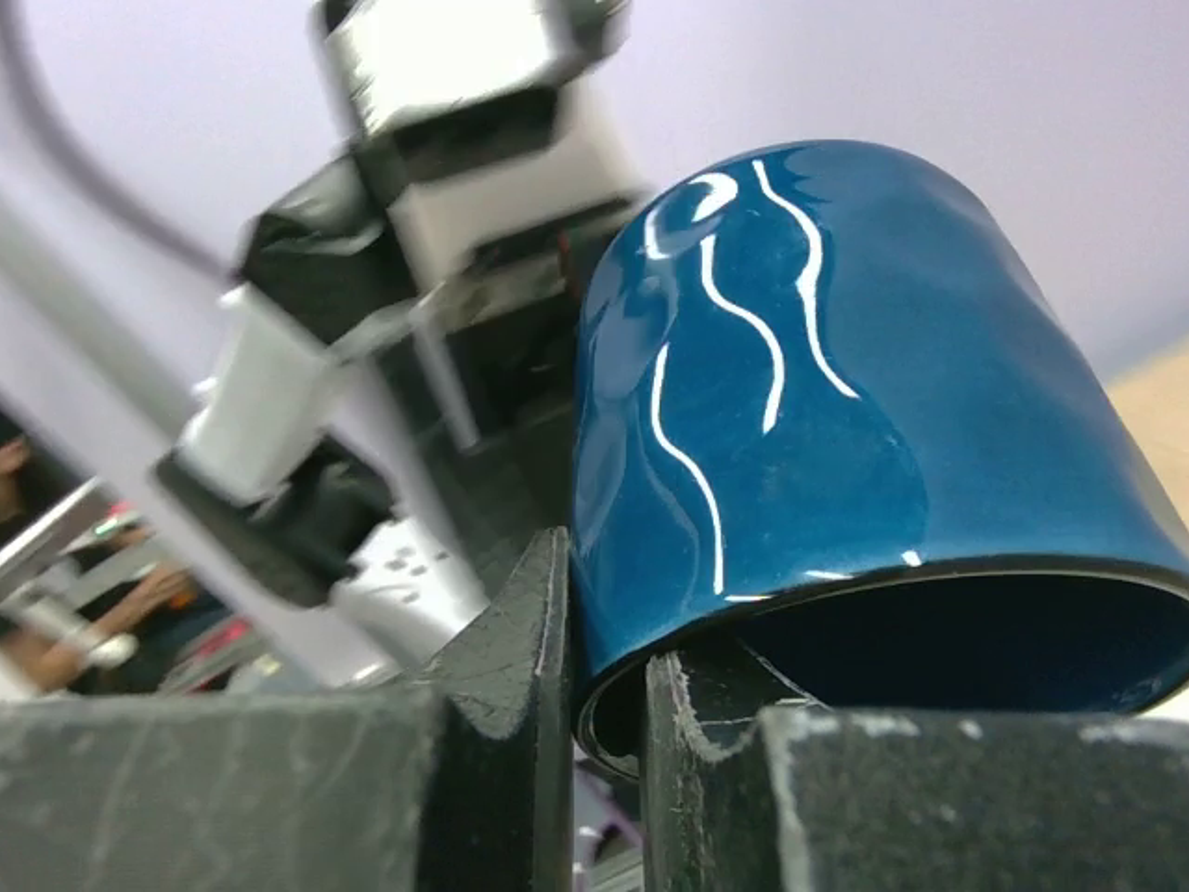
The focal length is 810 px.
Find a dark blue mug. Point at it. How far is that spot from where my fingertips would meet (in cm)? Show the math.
Where the fingertips would meet: at (606, 600), depth ≈ 14.8 cm
Dark blue mug: at (866, 487), depth ≈ 9.1 cm
Ahead = object depth - fingertip depth = 9.1 - 14.8 = -5.7 cm
Right of the fingertips ≈ 3.0 cm
Down from the fingertips ≈ -2.3 cm
Total distance = √(ahead² + right² + down²) = √((-5.7)² + 3.0² + (-2.3)²) = 6.8 cm
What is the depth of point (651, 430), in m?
0.112
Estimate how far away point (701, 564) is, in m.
0.092
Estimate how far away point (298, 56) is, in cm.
57.7
